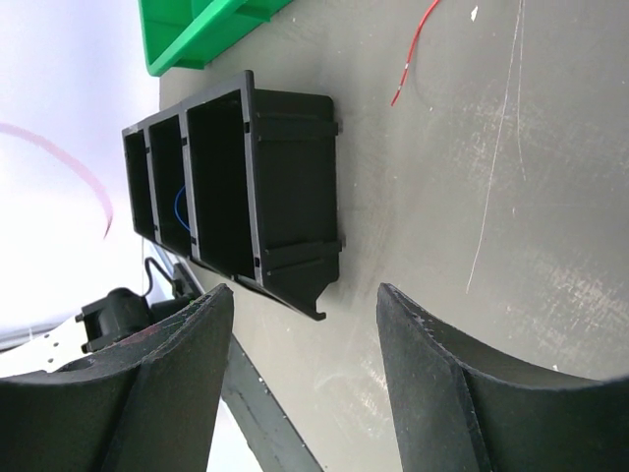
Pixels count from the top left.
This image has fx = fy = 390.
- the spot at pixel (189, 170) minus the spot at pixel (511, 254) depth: 13 cm
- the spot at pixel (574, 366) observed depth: 19 cm
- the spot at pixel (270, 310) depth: 42 cm
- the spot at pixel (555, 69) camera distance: 17 cm
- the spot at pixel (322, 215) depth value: 30 cm
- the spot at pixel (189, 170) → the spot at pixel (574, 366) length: 30 cm
